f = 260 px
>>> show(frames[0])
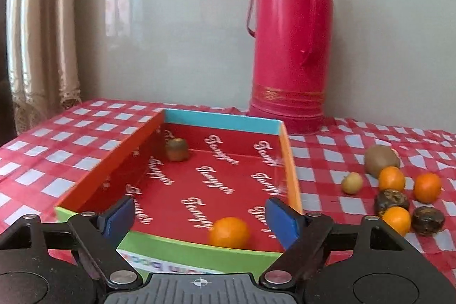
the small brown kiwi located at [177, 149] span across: 3.0 centimeters
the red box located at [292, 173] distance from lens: 21.0 centimeters
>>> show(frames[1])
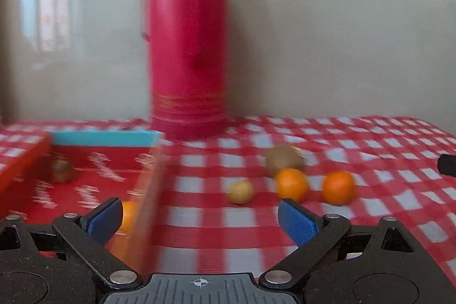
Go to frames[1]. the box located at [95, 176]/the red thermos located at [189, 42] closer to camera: the box
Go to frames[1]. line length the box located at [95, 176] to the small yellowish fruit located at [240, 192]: 18.8 centimeters
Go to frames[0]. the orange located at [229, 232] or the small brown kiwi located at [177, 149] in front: the orange
